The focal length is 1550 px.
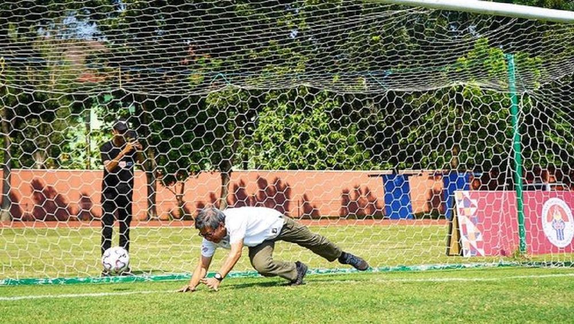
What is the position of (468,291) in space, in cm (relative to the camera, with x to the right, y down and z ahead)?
(147, 105, 1257)

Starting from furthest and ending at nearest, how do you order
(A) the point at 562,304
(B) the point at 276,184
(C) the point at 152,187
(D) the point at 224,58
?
(B) the point at 276,184 > (C) the point at 152,187 > (D) the point at 224,58 > (A) the point at 562,304

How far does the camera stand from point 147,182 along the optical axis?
1298 inches

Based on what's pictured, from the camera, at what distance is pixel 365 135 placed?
93.2 ft

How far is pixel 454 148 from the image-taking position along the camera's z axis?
2661cm

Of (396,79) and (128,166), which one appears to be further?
(396,79)

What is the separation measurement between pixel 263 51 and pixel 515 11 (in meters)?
9.46

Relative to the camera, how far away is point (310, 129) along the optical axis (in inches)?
1057

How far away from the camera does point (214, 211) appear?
13.0 metres

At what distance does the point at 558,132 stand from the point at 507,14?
16864 millimetres

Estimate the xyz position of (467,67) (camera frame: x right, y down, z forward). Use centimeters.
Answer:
(259, -136, 2222)

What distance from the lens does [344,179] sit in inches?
1633

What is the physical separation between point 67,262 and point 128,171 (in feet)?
13.3

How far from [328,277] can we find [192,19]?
1013 centimetres

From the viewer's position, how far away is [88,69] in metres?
19.8

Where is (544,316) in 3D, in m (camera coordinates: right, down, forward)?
(1.64, 0.98, 9.84)

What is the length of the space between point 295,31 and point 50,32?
11.8ft

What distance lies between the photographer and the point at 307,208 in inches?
1833

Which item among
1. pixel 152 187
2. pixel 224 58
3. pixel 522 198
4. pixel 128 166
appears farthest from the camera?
pixel 152 187

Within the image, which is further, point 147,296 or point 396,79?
point 396,79

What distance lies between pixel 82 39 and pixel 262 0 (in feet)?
12.2

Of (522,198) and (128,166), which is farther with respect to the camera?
(522,198)

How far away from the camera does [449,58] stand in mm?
22031
